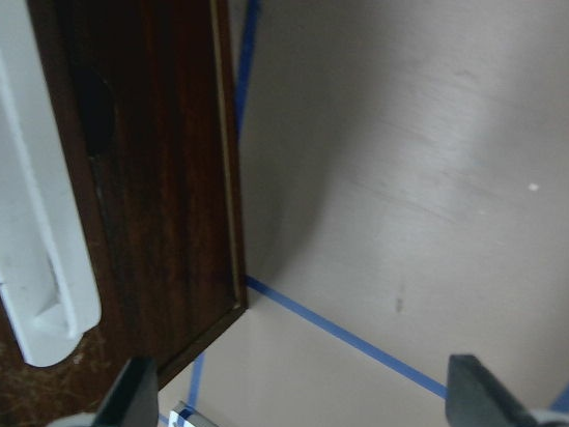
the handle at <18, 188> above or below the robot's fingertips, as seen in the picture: above
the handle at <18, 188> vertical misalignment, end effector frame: 5.5 cm up
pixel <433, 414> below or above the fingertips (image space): below
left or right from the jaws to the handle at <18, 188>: left
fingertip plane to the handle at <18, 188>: 2.8 cm
